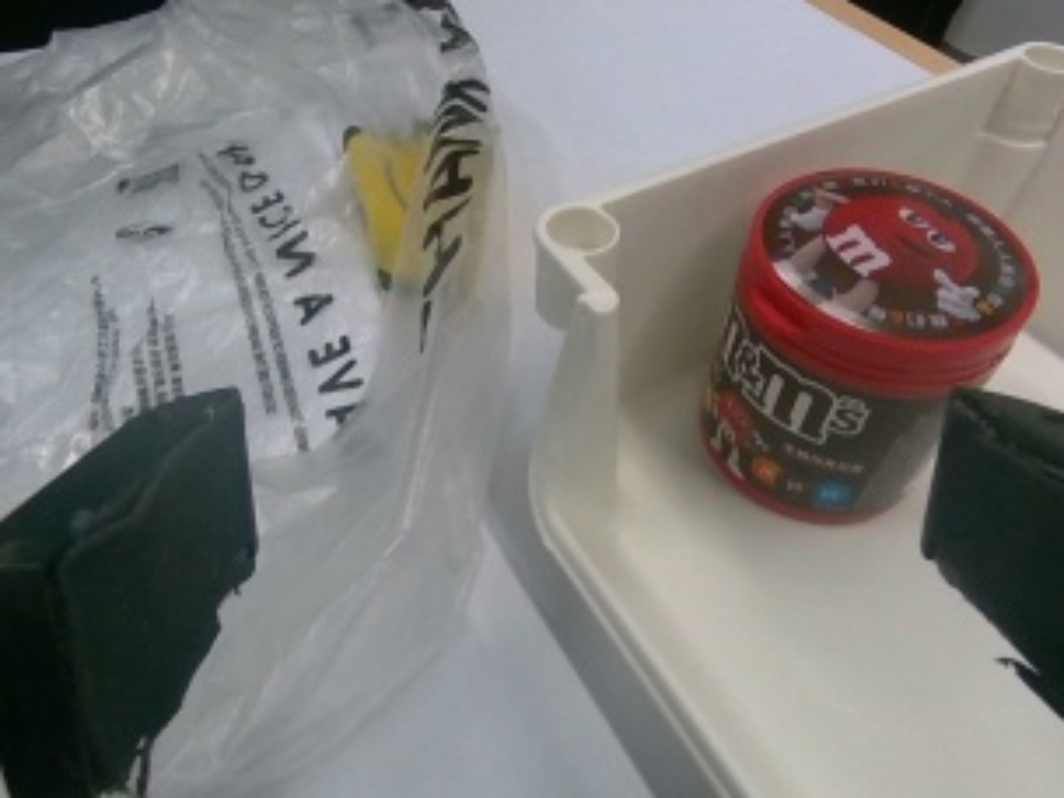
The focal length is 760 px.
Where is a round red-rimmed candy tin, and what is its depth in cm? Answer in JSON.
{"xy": [887, 281], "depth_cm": 16.6}
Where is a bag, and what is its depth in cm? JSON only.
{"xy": [183, 215], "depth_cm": 29.3}
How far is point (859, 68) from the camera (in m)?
0.386
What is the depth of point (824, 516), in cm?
20.7
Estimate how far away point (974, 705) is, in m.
0.182
